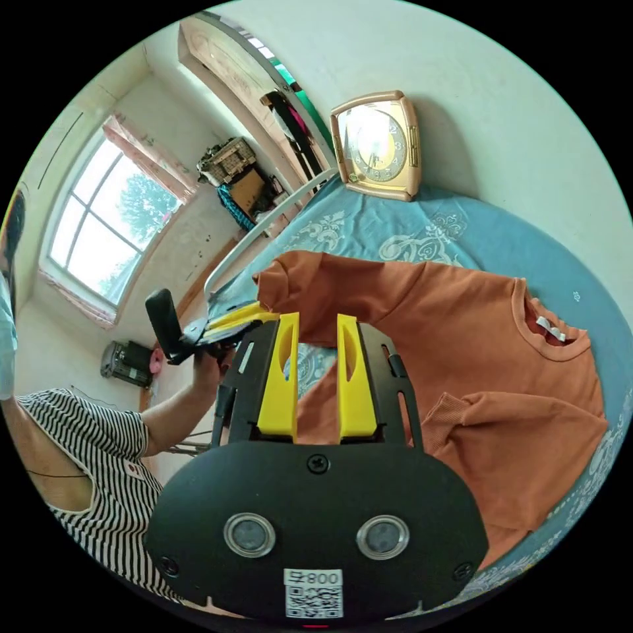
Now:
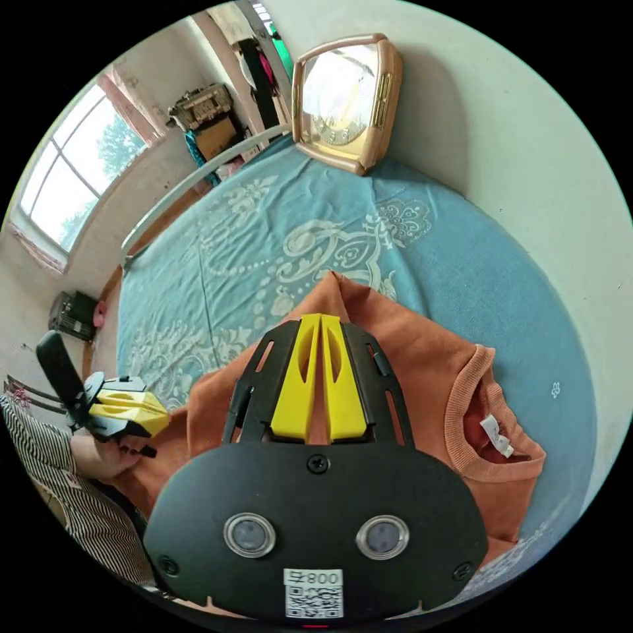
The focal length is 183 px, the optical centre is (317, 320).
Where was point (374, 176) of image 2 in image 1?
[418, 200]
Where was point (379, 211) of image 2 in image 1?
[433, 222]
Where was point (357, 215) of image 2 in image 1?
[420, 228]
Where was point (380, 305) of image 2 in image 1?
[458, 271]
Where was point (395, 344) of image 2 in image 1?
[474, 288]
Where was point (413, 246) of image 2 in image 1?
[462, 238]
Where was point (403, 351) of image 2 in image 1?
[479, 292]
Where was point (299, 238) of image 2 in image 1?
[389, 249]
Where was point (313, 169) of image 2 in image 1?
[371, 202]
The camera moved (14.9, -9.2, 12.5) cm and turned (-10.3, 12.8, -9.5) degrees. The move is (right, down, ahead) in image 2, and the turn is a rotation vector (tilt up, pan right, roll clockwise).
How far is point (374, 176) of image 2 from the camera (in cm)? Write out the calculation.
In image 1: (418, 200)
Lens distortion: too large to triangulate
Depth ≈ 30.3 cm
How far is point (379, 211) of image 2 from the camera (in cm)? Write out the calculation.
In image 1: (433, 222)
Lens distortion: too large to triangulate
Depth ≈ 26.8 cm
